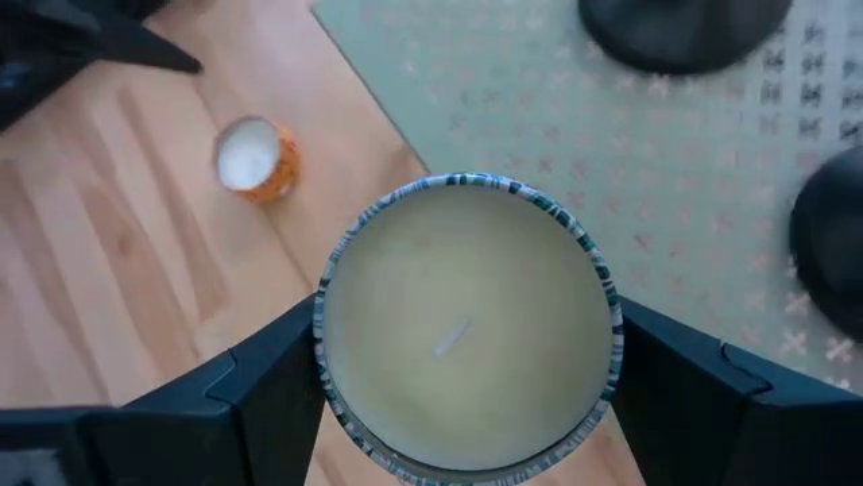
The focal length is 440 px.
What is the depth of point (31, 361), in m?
0.367
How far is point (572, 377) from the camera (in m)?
0.084
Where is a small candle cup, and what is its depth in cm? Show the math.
Pixel: (558, 353)
Endpoints: (314, 331), (622, 326)
Size in the image = √((622 − 314)² + (331 − 326)²) = 308 px
Physical size ≈ 5.8 cm
Depth = focal length × physical size / size in the image = 440 × 5.8 / 308 = 8.3 cm
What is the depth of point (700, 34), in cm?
13.9
